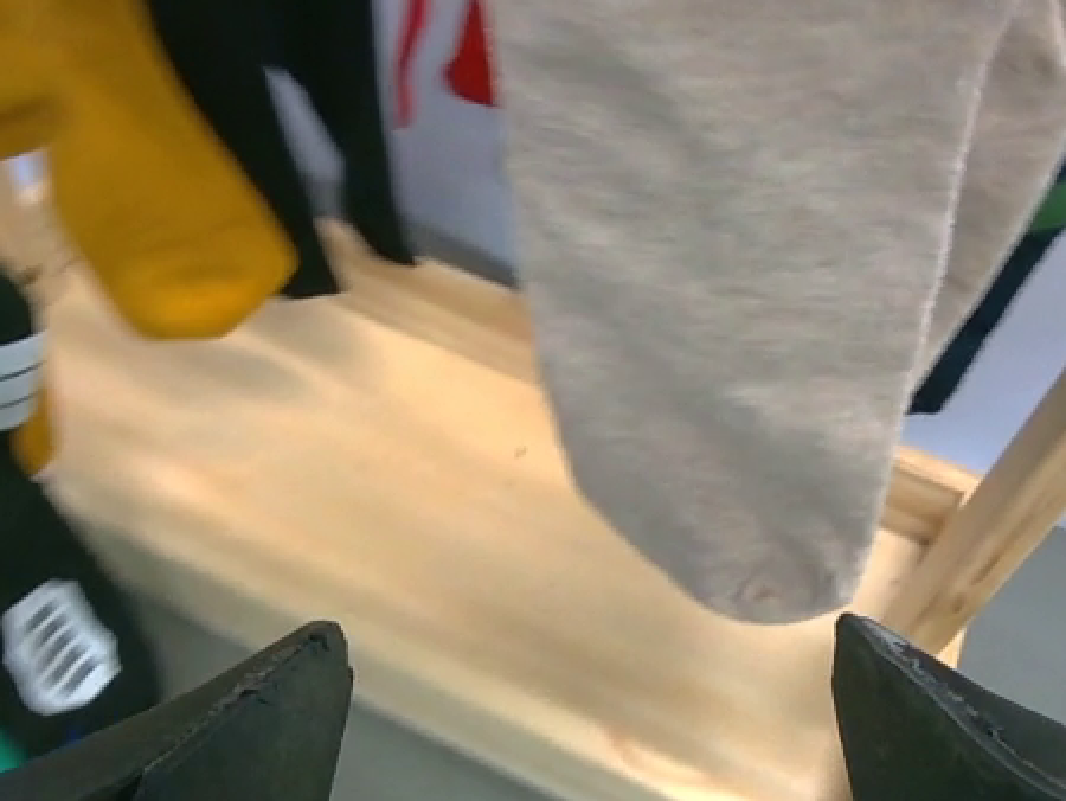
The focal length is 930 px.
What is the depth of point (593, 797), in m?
0.39
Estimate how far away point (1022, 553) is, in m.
0.32
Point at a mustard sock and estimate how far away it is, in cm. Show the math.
Position in the image: (159, 212)
Endpoints: (53, 186), (193, 106)
Apparent size = √((193 - 53)² + (186 - 106)²) = 161 px
Real size ≈ 6.1 cm
Distance from the camera = focal length · real size / apparent size = 930 · 6.1 / 161 = 35.2 cm
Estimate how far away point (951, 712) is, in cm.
10.2
